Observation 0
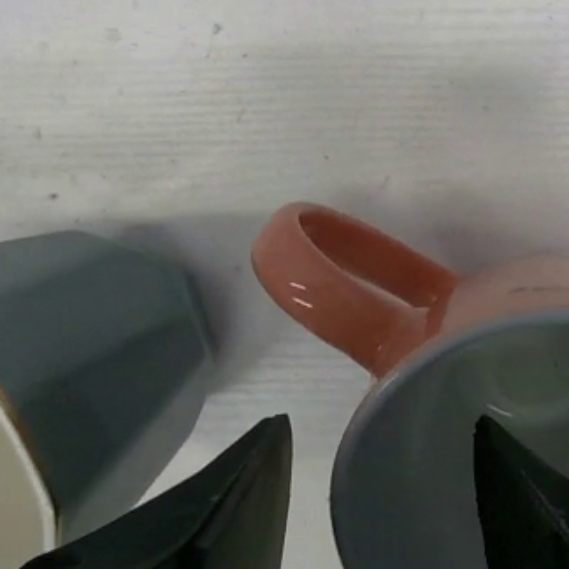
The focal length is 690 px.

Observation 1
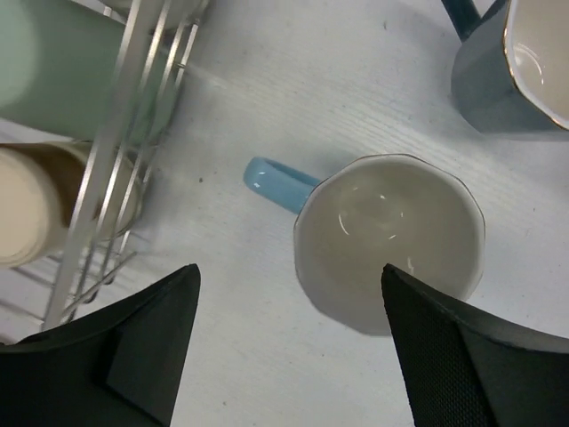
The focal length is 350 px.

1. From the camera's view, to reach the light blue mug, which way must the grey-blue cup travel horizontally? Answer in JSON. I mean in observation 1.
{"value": "left"}
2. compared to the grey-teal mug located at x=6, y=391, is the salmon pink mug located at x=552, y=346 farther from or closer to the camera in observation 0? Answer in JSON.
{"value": "farther"}
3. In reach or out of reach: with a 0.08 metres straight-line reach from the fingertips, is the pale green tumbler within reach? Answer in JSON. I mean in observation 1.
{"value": false}
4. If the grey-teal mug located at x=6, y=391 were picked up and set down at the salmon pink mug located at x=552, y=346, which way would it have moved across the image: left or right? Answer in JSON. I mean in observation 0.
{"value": "right"}
